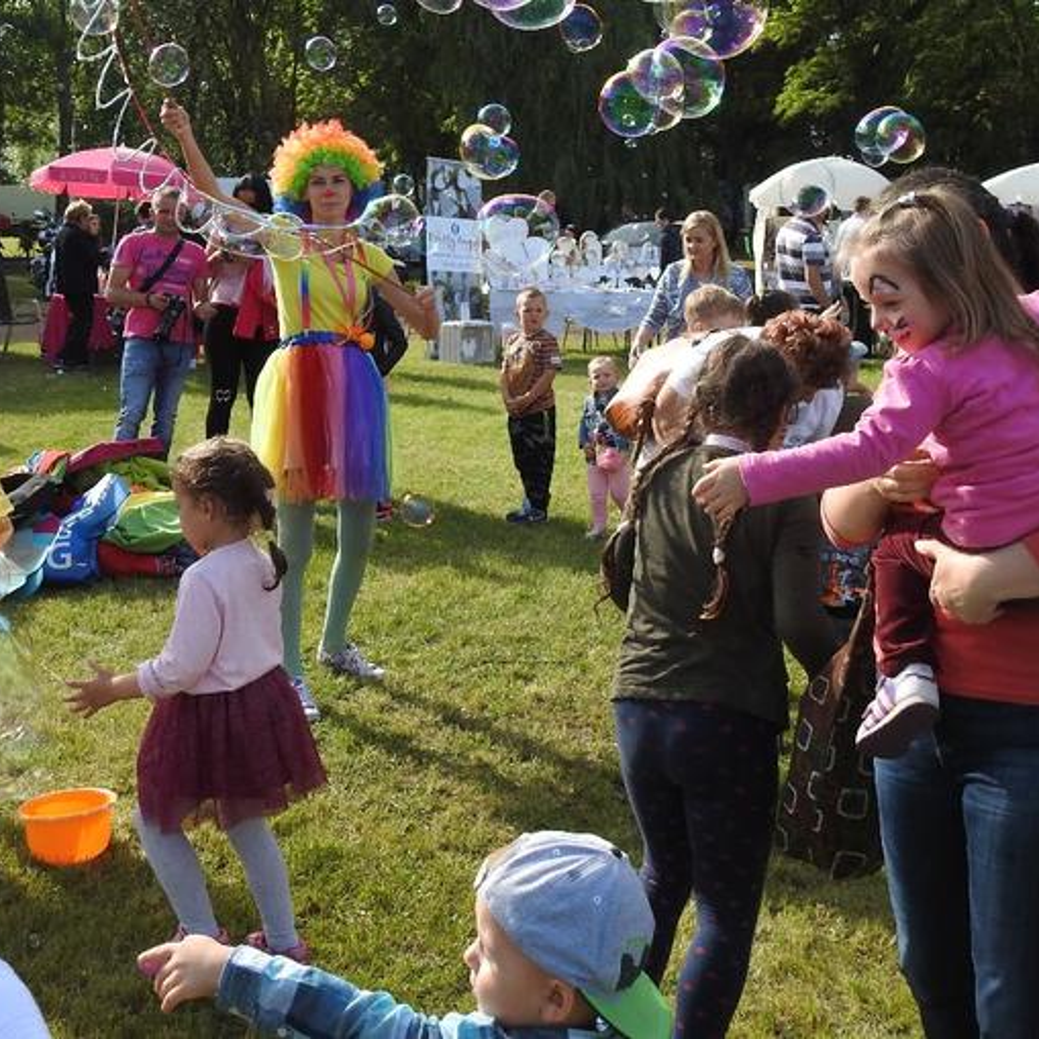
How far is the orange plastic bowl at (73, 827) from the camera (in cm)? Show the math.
Opposite edges: (19, 816), (115, 816)
True size: about 26.4 cm
Size in the image = 115 - 19 = 96 px
Focal length: about 1550 px
Distance from the camera = focal length * true size / size in the image = 1550 * 26.4 / 96 = 426.2 cm
